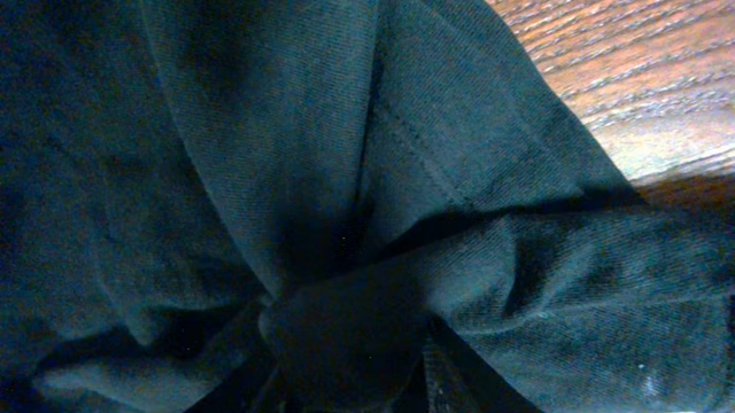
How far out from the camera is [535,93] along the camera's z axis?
3.25 inches

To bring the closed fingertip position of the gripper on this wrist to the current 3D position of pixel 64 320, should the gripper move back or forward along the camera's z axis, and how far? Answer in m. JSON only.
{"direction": "forward", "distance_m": 0.025}

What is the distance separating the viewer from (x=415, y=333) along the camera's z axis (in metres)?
0.089

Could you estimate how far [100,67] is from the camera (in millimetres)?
96

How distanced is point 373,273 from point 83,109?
90mm

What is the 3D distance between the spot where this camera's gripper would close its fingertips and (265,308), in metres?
0.028

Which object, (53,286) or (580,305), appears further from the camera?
(53,286)

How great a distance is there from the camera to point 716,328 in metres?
0.085

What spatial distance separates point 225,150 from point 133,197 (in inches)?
1.40

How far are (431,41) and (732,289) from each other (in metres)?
0.086

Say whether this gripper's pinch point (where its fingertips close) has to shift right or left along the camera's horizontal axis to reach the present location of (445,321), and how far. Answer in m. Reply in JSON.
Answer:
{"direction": "right", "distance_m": 0.020}

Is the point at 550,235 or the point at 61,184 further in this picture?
the point at 61,184

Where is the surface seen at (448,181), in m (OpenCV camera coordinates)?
(0.020, -0.006, 0.088)

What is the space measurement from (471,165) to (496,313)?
0.120 feet

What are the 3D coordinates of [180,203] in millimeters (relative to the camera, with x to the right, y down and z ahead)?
(-51, 0, 103)

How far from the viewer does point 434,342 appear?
0.083 metres

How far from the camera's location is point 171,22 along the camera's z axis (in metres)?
0.089

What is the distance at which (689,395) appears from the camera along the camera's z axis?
0.088 m

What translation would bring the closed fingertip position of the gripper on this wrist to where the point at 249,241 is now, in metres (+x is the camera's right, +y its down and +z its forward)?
(-0.030, -0.025, 0.003)

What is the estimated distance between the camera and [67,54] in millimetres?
97

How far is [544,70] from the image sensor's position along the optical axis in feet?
0.270

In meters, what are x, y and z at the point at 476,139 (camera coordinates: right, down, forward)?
(0.026, -0.015, 0.086)

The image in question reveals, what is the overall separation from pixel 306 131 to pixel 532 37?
55 mm

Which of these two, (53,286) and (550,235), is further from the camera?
(53,286)

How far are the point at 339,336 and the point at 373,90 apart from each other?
0.194ft
